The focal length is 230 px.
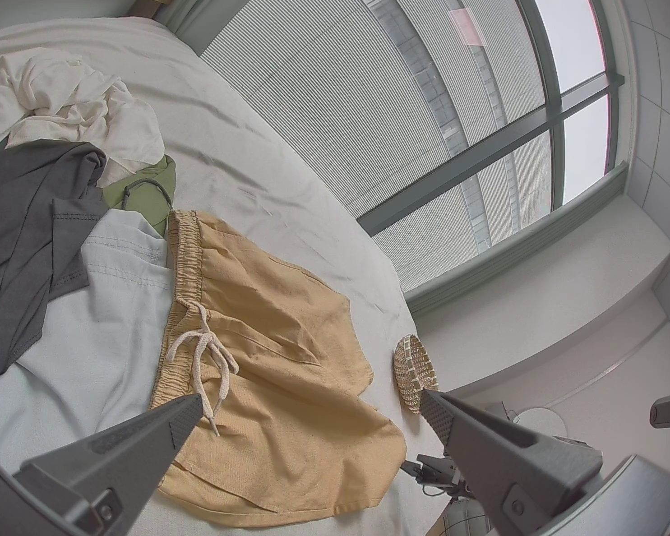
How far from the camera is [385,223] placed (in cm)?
152.8

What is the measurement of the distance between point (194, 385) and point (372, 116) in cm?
137.9

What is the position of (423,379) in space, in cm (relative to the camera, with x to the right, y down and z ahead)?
(34.0, 41.3, 80.6)

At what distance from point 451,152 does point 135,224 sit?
1.677 metres

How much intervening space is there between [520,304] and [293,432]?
222.6 centimetres

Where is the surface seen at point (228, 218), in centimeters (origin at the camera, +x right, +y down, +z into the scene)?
(-18.5, -8.8, 37.8)

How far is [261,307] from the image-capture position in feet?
0.912

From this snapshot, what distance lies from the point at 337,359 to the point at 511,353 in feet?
6.286

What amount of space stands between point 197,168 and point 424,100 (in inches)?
50.95

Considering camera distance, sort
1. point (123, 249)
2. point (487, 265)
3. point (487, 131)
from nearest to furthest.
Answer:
point (123, 249) < point (487, 131) < point (487, 265)

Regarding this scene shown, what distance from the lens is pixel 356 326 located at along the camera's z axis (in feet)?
2.013

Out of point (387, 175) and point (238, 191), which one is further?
point (387, 175)

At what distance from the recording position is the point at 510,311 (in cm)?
176.6

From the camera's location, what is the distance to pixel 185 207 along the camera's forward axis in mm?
304

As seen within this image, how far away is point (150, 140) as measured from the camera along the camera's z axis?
0.238m

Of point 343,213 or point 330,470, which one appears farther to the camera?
point 343,213

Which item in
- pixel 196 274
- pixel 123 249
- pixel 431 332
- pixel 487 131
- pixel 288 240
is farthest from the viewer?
pixel 431 332

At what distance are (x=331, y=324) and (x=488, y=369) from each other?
73.59 inches

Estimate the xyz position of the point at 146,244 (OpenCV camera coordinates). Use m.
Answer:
(-0.201, -0.028, 0.203)

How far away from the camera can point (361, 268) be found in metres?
0.928

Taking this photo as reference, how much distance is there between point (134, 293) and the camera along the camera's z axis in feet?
0.564

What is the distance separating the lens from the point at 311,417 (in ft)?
0.980

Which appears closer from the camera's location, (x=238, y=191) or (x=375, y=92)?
(x=238, y=191)
